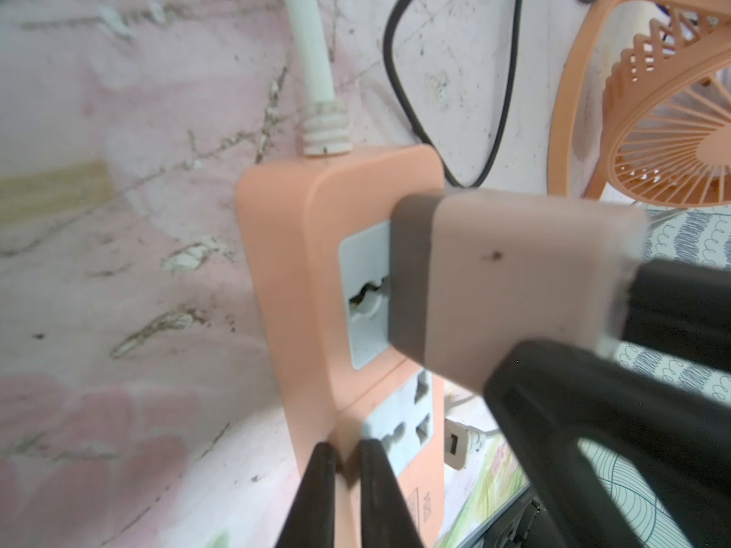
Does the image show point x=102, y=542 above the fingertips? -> no
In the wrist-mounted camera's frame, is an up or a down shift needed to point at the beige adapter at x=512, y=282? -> up
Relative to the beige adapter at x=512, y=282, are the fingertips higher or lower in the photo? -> lower
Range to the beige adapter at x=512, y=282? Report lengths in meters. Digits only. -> 0.062
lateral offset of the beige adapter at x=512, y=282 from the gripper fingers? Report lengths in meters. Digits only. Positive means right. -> 0.032
